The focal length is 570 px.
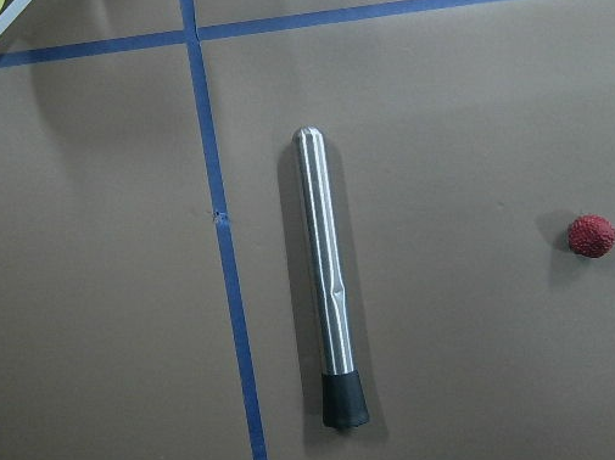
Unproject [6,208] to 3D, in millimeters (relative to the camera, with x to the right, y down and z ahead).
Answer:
(-208, -15, 383)

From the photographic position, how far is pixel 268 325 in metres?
0.404

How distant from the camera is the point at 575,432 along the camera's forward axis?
1.412ft

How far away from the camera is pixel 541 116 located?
435 millimetres

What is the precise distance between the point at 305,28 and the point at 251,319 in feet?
0.708

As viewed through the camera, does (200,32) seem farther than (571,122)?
No

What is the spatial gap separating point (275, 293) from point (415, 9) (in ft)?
0.777

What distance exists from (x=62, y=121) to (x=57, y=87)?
25 millimetres

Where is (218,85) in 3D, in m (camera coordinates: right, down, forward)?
(-0.064, -0.104, 0.405)

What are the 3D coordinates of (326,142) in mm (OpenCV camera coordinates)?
(14, -64, 414)

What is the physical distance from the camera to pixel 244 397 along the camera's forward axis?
1.314ft

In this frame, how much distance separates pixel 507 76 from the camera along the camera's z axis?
43.3cm

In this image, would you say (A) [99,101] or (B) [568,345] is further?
(B) [568,345]

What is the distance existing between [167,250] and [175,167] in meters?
0.059

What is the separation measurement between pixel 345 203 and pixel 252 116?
0.093 m

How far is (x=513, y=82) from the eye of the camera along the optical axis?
0.433m

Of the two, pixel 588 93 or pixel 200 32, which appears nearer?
pixel 200 32

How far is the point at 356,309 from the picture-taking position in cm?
41.3

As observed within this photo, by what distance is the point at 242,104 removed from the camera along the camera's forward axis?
0.406 meters

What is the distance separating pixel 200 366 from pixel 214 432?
0.047 m

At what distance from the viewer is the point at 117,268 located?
39.2 cm
